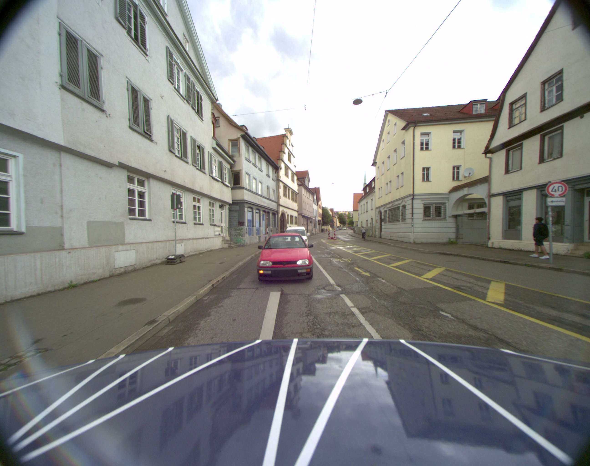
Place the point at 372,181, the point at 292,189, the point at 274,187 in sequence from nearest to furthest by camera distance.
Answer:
the point at 274,187 < the point at 292,189 < the point at 372,181

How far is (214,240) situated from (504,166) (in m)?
19.4

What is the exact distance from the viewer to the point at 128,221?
7315 millimetres

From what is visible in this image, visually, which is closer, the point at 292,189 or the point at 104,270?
the point at 104,270

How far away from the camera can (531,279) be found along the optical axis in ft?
20.7

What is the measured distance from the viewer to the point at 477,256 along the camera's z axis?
10.8 meters

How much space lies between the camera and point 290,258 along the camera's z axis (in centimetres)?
589

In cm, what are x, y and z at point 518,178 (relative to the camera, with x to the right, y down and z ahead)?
(1313, -332, 1222)

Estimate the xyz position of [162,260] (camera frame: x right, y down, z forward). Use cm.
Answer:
(-563, 108, 875)

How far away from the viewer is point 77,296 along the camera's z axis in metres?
4.96

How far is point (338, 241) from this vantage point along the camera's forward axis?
79.0 ft

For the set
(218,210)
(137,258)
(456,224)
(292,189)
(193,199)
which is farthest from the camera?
(292,189)

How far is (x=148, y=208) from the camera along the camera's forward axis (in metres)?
8.13

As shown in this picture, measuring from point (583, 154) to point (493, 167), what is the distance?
192 inches

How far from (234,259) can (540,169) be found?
55.3 feet

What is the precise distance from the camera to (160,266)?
8.61 meters

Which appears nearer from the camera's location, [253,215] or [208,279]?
[208,279]

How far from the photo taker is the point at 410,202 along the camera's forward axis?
63.6ft

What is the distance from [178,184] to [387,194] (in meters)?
23.2

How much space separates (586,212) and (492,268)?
6.42 m

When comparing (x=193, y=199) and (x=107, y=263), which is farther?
(x=193, y=199)

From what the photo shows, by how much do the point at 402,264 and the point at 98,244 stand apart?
10.7 m

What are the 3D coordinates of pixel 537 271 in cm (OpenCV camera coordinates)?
(884, 134, 760)
